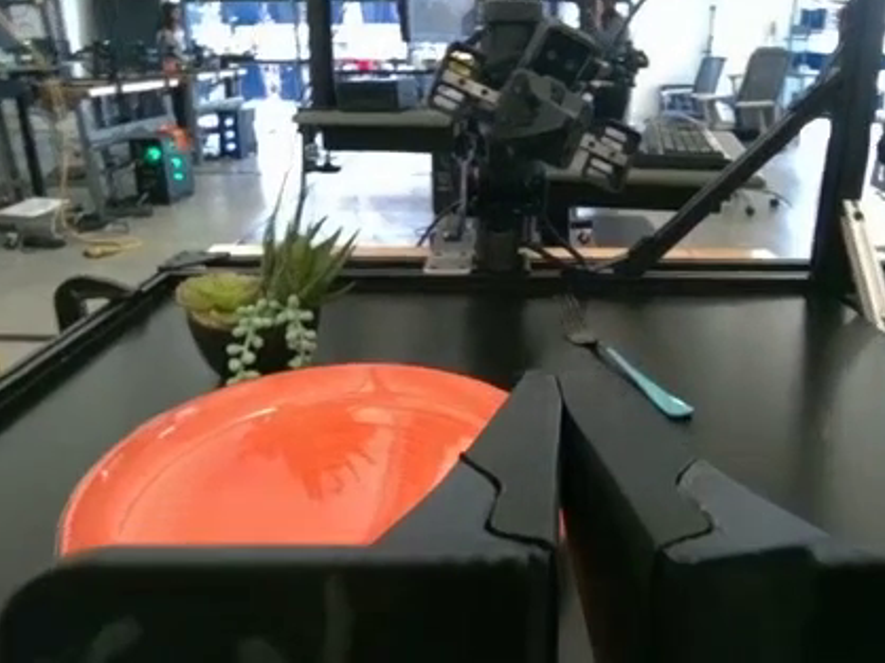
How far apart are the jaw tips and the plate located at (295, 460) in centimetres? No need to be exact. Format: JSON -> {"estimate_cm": 35}
